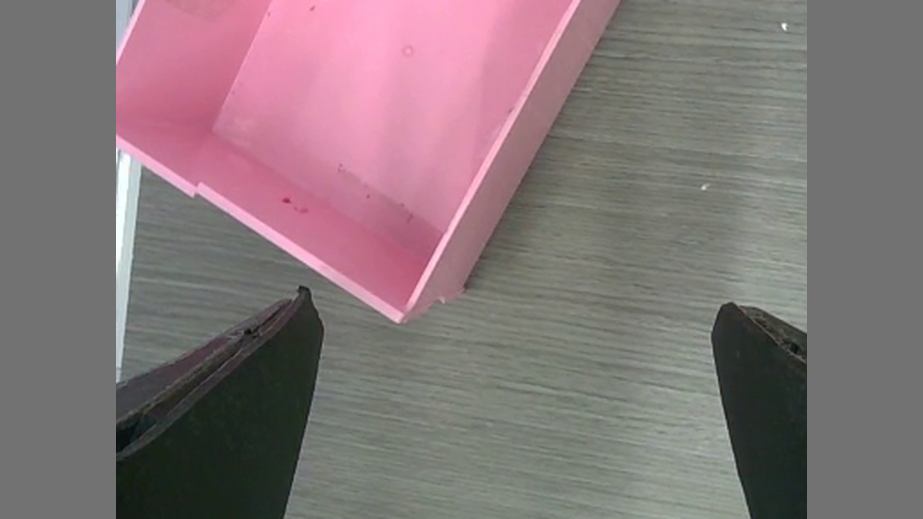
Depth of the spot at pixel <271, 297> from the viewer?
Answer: 13.5 inches
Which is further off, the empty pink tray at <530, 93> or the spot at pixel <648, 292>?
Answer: the spot at pixel <648, 292>
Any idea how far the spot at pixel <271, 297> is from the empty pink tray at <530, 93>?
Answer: 6.9 inches
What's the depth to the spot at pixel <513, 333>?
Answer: 12.2 inches
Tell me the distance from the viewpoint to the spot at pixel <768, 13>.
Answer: 10.6 inches
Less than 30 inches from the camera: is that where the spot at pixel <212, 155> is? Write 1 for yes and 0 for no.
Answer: 1
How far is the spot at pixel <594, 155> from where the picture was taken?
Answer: 11.6 inches
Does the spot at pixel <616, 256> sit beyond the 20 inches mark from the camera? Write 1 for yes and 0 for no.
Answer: 0
